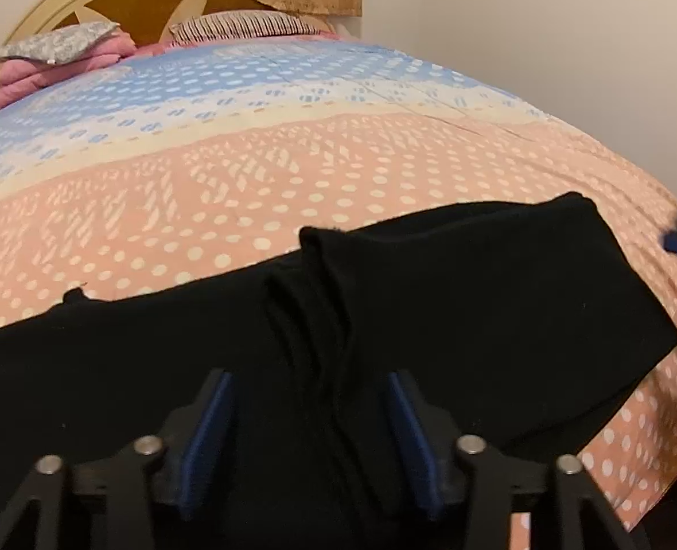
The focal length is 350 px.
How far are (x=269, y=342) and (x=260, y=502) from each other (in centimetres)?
6.5

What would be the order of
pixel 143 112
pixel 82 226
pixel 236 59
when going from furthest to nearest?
pixel 236 59, pixel 143 112, pixel 82 226

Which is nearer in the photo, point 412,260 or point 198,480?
point 198,480

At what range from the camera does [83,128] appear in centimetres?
39.3

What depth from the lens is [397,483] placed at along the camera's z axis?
0.10 meters

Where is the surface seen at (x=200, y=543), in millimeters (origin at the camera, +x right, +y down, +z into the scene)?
(-44, 90, 86)

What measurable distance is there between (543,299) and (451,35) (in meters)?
2.04

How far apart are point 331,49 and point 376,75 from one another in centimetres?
41.4

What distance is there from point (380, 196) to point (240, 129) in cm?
22.0

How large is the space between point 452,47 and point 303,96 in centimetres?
169.1

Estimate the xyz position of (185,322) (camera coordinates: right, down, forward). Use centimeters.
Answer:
(-6.8, 2.1, 14.5)

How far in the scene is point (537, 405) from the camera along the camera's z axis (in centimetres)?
13.0

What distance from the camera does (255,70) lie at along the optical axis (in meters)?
0.63

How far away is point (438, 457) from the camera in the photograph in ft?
0.24

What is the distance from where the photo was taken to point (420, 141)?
0.33 metres

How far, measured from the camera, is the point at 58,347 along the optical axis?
128 millimetres

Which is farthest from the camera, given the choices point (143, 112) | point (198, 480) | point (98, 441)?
point (143, 112)

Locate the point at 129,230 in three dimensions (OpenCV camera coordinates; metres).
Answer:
(-0.154, -0.035, 0.227)

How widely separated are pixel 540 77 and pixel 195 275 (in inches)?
66.36

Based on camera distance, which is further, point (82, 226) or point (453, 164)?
point (453, 164)

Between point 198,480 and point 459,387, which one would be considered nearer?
point 198,480

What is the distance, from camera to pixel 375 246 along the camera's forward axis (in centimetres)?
16.0

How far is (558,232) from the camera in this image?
0.642 feet
